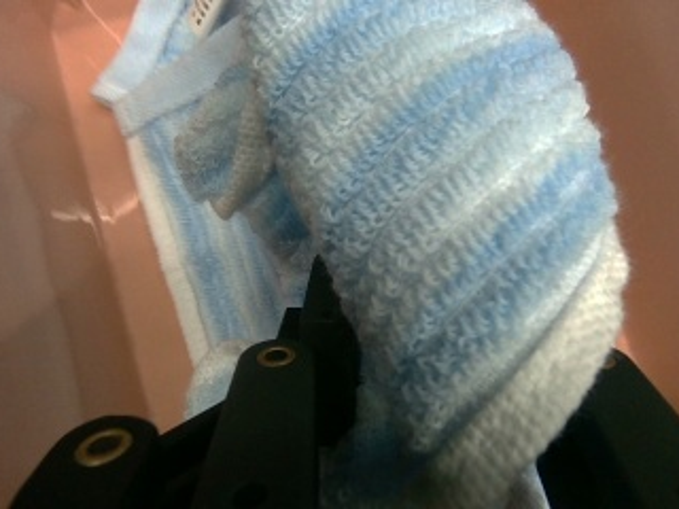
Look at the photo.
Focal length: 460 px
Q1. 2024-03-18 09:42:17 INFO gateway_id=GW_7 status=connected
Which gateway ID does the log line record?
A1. GW_7

Q2. Taking 50 mm as the threshold, is the blue-striped towel at 467,213 beyond it from the camera? Reply YES or NO.
A2. YES

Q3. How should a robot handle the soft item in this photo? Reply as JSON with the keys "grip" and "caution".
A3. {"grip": "pinch a thick fold firmly", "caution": "avoid snagging the fabric loops"}

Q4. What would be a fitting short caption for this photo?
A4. Striped terry cloth in a gripper

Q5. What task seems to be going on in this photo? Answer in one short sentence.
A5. A black gripper seems to be grasping a blue and white striped cloth in a pinkish-orange bin.

